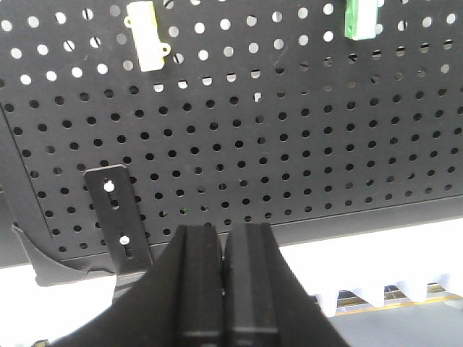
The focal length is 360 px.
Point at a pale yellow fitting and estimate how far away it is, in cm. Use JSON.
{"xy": [146, 35], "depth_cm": 20.1}
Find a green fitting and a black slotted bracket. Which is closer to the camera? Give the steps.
Green fitting: pixel (362, 19), depth ≈ 20.5 cm
Black slotted bracket: pixel (119, 212), depth ≈ 25.9 cm
Depths: 20.5 < 25.9
Answer: green fitting
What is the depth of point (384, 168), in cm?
26.6
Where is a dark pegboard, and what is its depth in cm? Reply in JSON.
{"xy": [289, 144], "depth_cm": 25.1}
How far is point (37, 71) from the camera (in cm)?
21.8
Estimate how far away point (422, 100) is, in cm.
24.6
